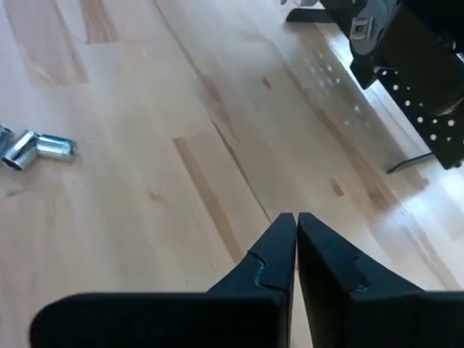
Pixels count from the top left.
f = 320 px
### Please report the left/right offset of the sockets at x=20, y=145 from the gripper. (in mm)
189 millimetres to the left, more or less.

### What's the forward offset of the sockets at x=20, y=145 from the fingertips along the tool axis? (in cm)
About 11.5 centimetres along the axis.

